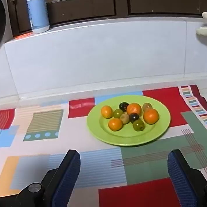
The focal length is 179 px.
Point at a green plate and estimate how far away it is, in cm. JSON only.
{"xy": [159, 131], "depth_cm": 39.9}
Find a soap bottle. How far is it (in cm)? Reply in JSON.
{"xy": [38, 7], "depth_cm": 41.1}
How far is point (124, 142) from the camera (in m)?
0.38
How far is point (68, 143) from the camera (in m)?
0.41
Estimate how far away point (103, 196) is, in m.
0.28
